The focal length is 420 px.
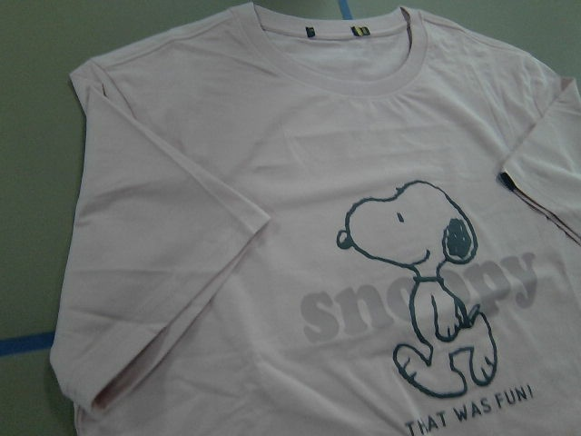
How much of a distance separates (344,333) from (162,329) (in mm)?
124

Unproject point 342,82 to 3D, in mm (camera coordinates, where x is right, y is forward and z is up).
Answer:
(47, 382, 125)

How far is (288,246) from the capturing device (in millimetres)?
313

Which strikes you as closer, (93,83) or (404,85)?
(93,83)

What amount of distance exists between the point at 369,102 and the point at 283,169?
0.362 ft

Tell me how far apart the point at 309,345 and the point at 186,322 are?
0.08m

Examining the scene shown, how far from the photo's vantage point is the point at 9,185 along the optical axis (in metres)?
0.28

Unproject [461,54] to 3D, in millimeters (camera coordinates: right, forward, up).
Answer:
(175, 431, 170)

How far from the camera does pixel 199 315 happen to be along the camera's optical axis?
0.28 metres

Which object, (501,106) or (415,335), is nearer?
(415,335)

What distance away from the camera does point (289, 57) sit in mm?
378

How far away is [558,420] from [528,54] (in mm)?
362

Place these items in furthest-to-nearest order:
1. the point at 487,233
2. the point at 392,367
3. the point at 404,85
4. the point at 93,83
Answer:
the point at 404,85, the point at 487,233, the point at 93,83, the point at 392,367

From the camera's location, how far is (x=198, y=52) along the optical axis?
14.00 inches

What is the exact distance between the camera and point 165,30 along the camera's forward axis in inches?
14.10

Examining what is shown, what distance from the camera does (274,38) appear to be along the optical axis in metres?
0.38

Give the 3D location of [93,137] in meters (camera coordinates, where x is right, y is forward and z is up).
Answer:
(-0.143, 0.307, 0.060)

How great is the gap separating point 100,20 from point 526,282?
1.360 feet

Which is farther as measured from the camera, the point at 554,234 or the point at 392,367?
the point at 554,234

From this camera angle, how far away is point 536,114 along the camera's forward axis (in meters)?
0.42

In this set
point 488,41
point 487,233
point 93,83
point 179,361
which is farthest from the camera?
point 488,41

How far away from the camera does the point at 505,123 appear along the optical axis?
1.348ft

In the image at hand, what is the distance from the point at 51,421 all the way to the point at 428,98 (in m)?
0.39
